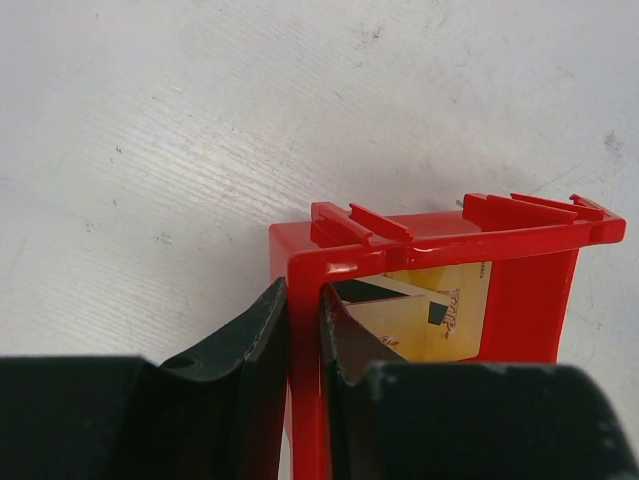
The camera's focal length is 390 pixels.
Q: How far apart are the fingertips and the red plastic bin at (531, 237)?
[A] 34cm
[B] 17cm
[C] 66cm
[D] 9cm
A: D
